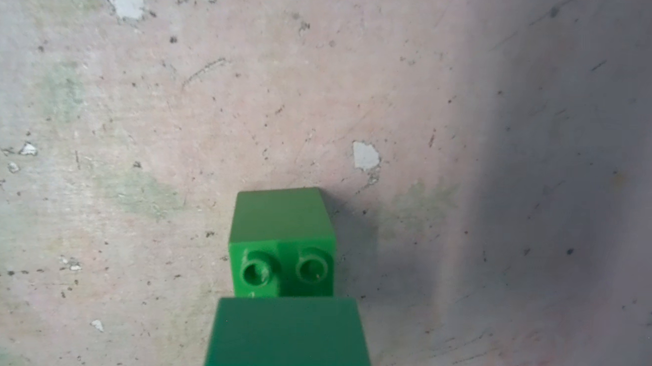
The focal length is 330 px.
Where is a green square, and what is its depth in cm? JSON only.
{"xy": [280, 233], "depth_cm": 10.3}
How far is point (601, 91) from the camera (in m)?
0.124
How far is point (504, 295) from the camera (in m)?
0.159
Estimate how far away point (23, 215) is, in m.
0.133
